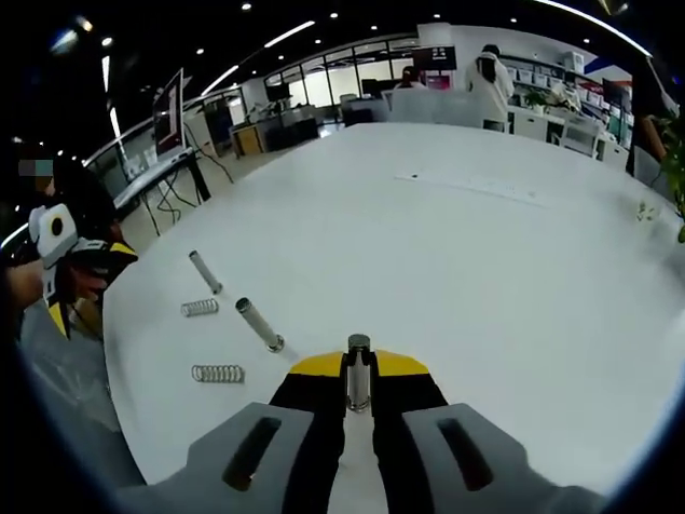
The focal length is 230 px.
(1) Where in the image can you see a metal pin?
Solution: (x=358, y=348)
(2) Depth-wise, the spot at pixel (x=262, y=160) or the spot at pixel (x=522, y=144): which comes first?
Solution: the spot at pixel (x=522, y=144)
